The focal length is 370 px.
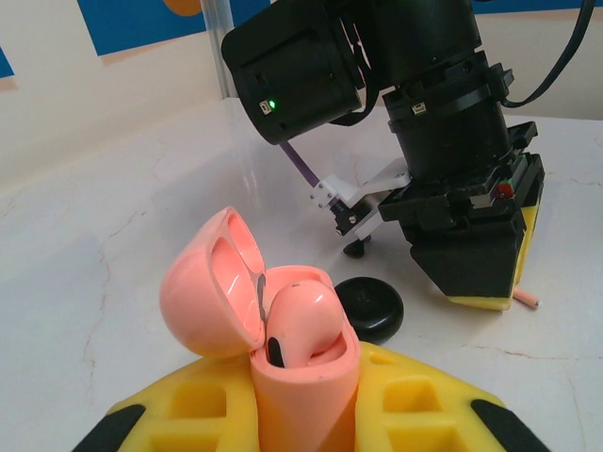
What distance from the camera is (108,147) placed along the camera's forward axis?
0.619 m

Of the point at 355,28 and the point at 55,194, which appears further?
the point at 55,194

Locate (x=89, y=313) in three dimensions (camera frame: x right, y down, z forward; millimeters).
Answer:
(-159, 66, 275)

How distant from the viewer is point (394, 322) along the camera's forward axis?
8.65 inches

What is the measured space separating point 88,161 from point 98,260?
28.5cm

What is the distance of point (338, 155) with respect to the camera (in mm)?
469

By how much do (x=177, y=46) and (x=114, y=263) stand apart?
1.734 feet

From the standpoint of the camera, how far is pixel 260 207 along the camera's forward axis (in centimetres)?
38.1

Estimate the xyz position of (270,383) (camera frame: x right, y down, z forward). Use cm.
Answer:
(-0.5, 2.7, 6.2)

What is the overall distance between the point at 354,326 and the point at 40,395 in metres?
0.192

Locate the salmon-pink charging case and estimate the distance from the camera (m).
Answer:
(306, 377), 0.061 m

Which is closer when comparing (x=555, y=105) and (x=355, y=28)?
(x=355, y=28)

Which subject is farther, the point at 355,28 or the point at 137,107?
the point at 137,107

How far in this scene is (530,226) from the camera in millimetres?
222

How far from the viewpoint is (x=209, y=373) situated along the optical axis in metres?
0.071

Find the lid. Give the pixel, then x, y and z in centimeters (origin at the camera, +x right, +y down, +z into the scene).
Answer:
(212,287), at (-1.4, 1.0, 5.8)

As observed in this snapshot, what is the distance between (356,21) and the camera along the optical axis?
0.190 m

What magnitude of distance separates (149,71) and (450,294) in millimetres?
646

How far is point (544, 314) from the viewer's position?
0.231 m
